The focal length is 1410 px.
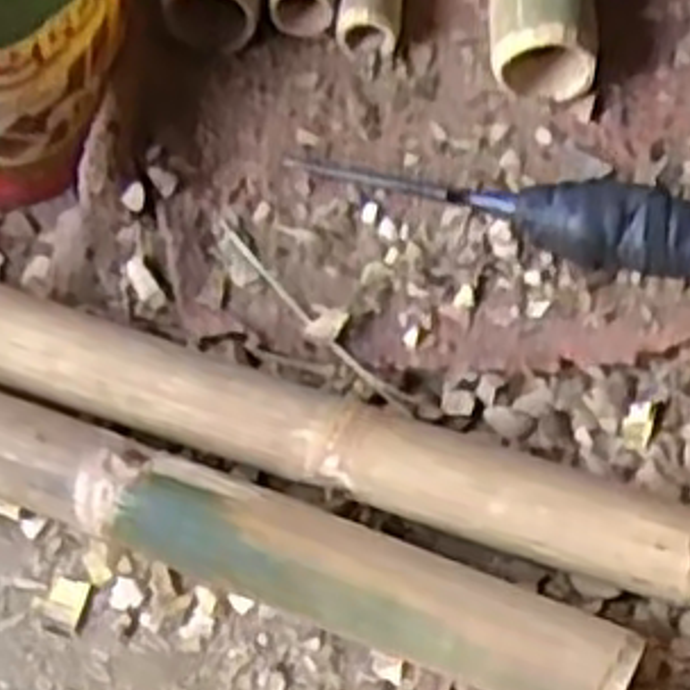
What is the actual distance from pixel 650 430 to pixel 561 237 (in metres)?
0.096

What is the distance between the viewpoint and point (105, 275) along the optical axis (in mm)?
634

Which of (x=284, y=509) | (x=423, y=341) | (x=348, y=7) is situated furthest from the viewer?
(x=348, y=7)

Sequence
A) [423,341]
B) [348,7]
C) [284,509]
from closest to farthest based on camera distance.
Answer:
[284,509]
[423,341]
[348,7]

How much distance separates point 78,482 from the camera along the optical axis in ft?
1.809

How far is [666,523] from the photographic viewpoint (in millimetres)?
530

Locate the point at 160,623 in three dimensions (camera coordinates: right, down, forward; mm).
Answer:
(-74, 111, 559)

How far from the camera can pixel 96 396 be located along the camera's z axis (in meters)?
0.577

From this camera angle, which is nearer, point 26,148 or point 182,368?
point 182,368

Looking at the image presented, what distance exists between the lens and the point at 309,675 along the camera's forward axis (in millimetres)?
547

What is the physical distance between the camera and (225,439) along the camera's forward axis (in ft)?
1.854

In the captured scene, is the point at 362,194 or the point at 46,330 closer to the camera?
the point at 46,330

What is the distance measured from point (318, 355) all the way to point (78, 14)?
175 mm

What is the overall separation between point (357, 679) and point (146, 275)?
206 millimetres

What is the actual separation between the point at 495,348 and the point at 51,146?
0.220m

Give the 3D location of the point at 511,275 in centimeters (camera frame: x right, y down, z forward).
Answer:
(7.5, -3.1, 63.1)

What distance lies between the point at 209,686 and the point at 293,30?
0.325m

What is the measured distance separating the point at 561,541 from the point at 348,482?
0.086 meters

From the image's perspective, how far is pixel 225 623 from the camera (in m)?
0.558

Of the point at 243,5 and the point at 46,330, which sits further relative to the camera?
the point at 243,5

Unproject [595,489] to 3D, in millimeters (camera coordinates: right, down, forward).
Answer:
(97, 56, 539)

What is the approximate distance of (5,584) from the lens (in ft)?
1.876

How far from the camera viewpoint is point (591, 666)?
0.497m
